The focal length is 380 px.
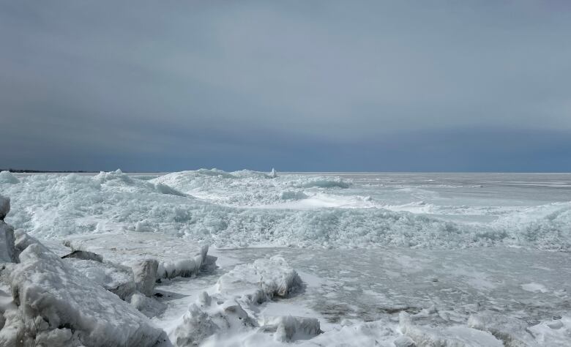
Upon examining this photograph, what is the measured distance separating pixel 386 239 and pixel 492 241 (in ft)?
7.61

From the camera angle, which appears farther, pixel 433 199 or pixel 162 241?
pixel 433 199

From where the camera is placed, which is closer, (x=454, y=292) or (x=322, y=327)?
(x=322, y=327)

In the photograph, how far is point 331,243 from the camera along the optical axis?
7867 millimetres

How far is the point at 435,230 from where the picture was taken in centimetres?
847

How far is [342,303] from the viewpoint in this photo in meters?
4.40

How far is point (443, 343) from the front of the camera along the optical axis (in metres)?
2.99

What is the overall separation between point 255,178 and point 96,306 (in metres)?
26.0

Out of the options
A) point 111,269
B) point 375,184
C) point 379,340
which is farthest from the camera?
point 375,184

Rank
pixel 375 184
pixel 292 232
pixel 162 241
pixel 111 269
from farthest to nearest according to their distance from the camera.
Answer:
pixel 375 184 > pixel 292 232 > pixel 162 241 > pixel 111 269

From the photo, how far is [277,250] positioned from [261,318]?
150 inches

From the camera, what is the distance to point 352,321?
381 centimetres

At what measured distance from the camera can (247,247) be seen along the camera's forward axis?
7.72 meters

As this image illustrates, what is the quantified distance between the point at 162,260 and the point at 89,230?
368 cm

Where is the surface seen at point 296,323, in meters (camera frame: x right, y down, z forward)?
(0.10, 1.30, 3.31)

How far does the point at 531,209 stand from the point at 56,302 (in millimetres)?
13460

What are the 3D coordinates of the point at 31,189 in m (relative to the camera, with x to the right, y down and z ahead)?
(-7.27, 0.45, 10.97)

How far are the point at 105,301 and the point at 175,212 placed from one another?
6396 mm

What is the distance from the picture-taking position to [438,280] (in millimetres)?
5500

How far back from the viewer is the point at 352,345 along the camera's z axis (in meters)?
3.21

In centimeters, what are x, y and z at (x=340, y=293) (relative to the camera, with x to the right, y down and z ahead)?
(69, 149, 476)

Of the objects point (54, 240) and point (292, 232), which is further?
point (292, 232)

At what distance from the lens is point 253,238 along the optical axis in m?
8.21
